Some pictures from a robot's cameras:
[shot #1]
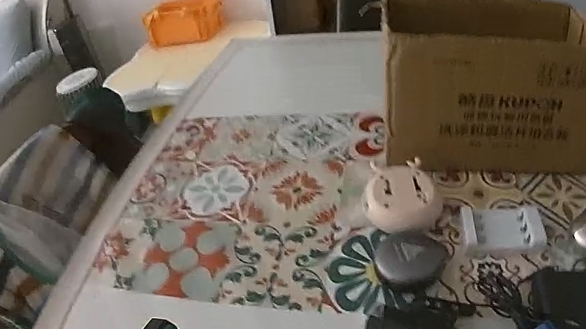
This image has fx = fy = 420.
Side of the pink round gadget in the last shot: right.
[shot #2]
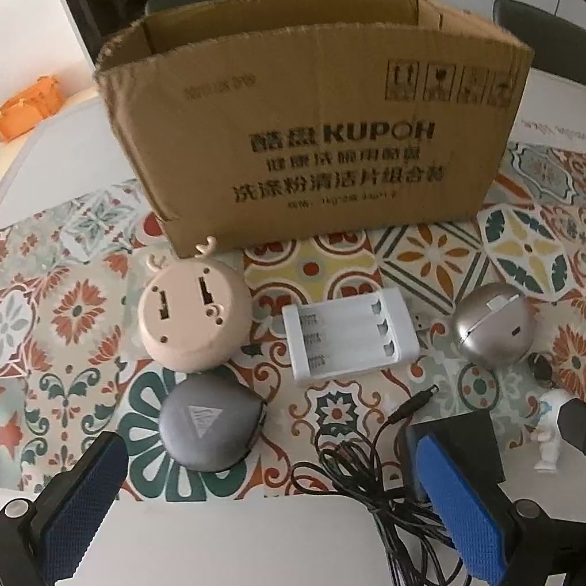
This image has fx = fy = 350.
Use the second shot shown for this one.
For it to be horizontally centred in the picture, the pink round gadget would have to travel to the right.
